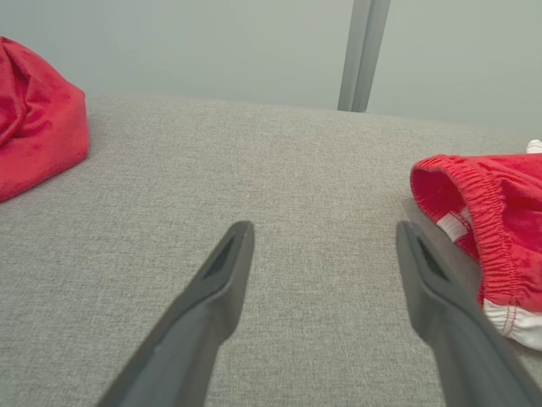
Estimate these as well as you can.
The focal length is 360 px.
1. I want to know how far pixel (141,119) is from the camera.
0.383 metres
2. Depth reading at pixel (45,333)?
0.189 metres
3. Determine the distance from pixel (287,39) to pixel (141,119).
0.431 metres
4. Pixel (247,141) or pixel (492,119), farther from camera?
Pixel (492,119)
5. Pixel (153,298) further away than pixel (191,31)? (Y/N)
N
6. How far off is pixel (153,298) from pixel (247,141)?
0.188 metres
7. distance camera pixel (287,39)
0.705 metres
